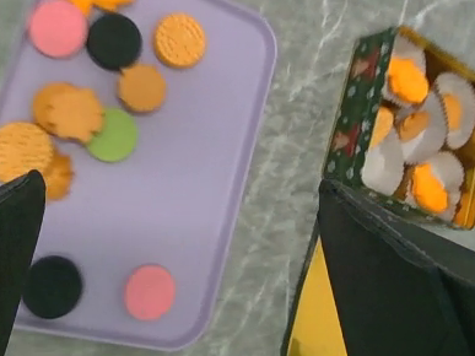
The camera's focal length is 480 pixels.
- How wide must the gripper open to fit around the orange cookie near (x=141, y=84)?
- 4.0 centimetres
- what is distance of the orange cookie near (x=141, y=84) to the camera
- 39.3 centimetres
- Camera distance of the lilac rectangular plastic tray near (x=160, y=206)?
- 41.0 centimetres
- To grasp the pink cookie near (x=59, y=26), what opening width is needed?
- 4.3 centimetres
